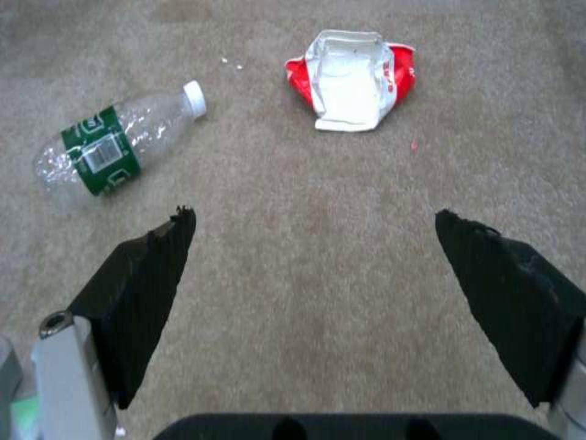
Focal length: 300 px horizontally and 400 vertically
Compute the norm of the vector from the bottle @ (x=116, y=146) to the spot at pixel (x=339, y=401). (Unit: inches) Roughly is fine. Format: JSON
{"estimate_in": 12}
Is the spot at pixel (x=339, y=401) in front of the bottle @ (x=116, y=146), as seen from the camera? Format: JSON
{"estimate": true}
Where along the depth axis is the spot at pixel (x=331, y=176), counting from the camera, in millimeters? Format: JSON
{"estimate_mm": 333}
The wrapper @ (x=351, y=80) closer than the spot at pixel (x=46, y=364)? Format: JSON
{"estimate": false}
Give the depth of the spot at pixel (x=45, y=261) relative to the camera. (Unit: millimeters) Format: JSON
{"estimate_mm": 329}
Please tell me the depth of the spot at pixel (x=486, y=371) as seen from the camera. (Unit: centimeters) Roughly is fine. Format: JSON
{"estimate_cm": 24}
